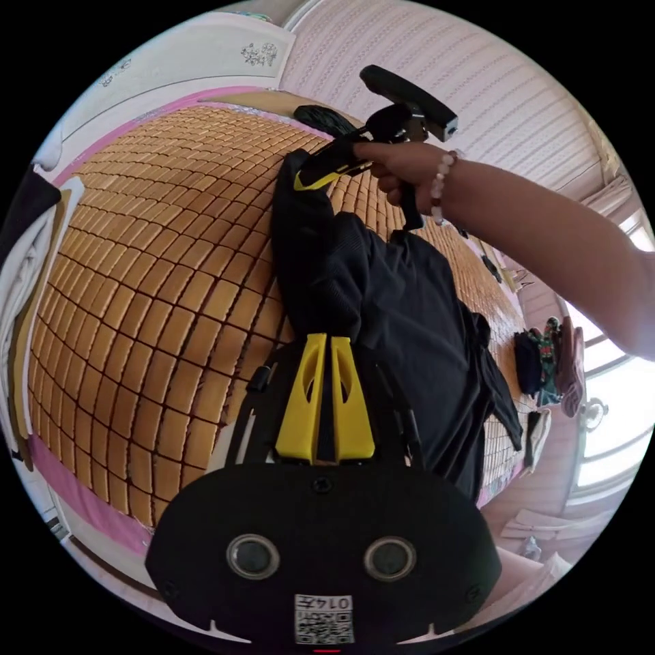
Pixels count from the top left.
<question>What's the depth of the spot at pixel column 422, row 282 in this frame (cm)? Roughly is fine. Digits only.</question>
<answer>37</answer>
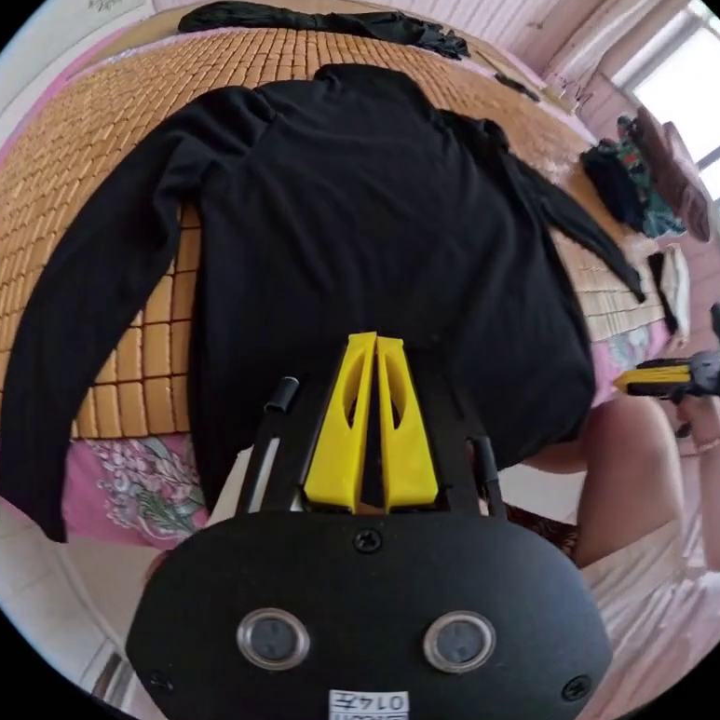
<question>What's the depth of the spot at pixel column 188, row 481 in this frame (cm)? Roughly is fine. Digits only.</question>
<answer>19</answer>
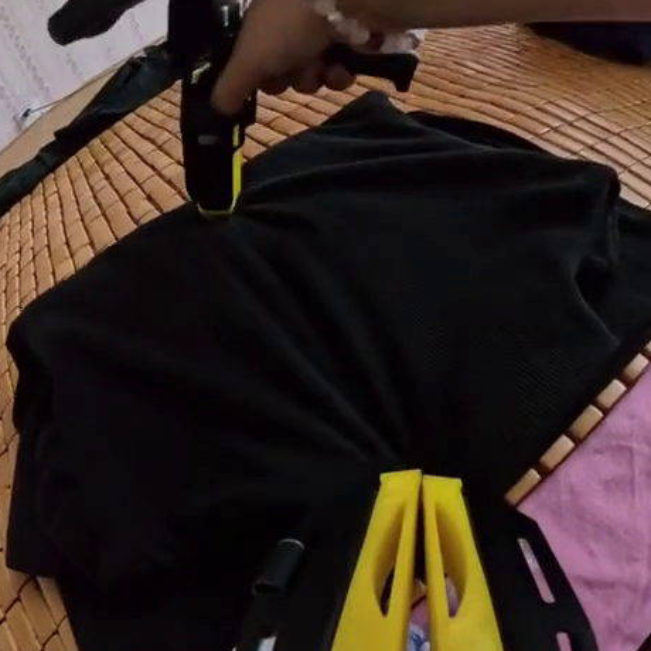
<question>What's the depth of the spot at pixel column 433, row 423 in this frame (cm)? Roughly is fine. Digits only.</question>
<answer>21</answer>
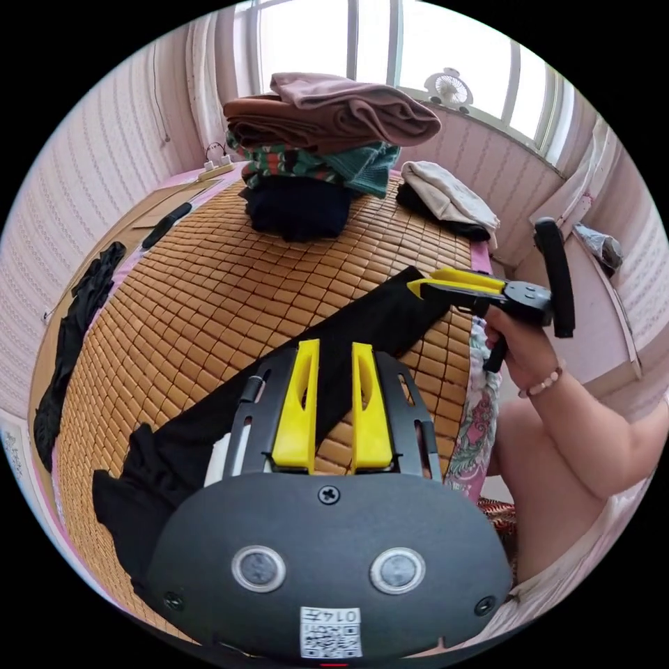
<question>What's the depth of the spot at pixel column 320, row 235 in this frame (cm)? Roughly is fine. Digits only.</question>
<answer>37</answer>
